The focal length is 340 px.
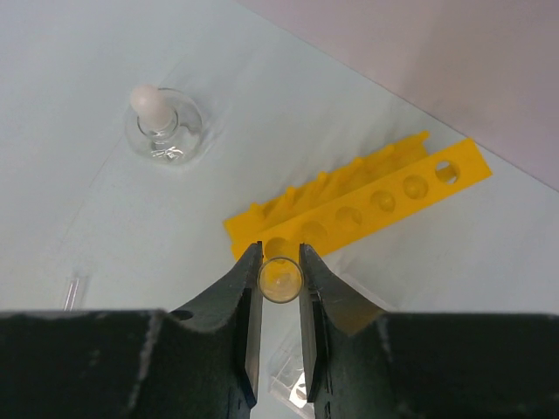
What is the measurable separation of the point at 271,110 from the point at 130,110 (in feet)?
0.49

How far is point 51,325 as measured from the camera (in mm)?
34

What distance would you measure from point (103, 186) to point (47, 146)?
3.21 inches

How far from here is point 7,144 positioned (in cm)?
38.1

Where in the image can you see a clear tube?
[280, 280]

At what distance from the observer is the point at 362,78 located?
0.40 m

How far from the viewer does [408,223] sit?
1.232 feet

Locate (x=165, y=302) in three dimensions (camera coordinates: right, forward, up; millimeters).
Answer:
(-124, 357, -95)

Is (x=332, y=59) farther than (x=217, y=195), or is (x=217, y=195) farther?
(x=332, y=59)

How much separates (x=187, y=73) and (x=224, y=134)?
88 mm

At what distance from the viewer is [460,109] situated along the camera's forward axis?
0.40 m

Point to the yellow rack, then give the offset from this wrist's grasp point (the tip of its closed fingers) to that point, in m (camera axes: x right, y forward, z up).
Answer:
(367,209), offset (0.071, 0.134, 0.018)

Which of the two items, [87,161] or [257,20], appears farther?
[257,20]

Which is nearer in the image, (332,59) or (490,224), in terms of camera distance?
(490,224)

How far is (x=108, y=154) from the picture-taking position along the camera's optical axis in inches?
15.02

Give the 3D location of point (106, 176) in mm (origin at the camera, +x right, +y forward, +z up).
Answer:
(-196, 377, 39)

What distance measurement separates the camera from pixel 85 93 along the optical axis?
393mm

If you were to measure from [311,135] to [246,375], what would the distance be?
0.34 m

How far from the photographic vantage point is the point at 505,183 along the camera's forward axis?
0.39 m
